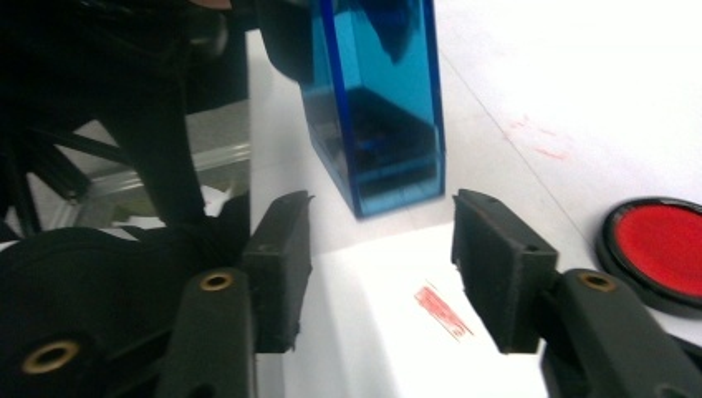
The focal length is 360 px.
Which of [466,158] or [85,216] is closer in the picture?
[466,158]

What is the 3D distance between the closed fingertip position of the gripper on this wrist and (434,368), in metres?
0.10

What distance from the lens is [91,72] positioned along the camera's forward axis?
0.25 meters

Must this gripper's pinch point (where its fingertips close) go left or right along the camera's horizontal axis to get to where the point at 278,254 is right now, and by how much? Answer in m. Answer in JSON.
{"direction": "left", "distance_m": 0.023}

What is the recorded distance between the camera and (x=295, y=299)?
0.08 meters

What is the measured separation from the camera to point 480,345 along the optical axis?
0.18 m

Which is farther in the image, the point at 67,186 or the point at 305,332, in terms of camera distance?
the point at 67,186

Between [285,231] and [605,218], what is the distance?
0.20 m

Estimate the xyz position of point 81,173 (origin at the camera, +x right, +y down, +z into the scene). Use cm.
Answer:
(-91.0, -8.4, 121.0)

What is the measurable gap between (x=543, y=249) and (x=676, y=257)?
0.17m

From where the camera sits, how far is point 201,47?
0.30 meters

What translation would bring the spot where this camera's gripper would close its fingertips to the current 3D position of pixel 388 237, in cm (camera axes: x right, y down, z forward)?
(1.5, 1.9, 11.6)

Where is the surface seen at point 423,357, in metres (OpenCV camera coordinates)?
(0.037, 0.080, 0.180)

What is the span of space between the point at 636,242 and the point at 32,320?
316 mm

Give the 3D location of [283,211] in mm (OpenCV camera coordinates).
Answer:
(-17, 3, 90)

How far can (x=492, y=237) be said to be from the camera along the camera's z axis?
81 mm

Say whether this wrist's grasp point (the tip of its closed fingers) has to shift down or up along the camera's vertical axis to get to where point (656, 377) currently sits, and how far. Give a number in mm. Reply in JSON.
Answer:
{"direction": "down", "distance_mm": 17}

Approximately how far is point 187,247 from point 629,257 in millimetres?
302

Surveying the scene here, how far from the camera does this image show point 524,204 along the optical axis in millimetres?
231

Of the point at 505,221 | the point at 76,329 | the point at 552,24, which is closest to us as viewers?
the point at 505,221

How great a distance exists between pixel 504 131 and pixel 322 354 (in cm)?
20.8

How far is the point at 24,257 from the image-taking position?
0.20 metres

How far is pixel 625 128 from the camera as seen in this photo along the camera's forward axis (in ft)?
0.86

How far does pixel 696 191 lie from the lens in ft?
0.72

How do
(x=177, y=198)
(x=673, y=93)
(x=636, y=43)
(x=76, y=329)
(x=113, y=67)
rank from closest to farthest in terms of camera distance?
1. (x=76, y=329)
2. (x=113, y=67)
3. (x=673, y=93)
4. (x=636, y=43)
5. (x=177, y=198)

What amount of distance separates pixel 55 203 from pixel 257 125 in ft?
4.18
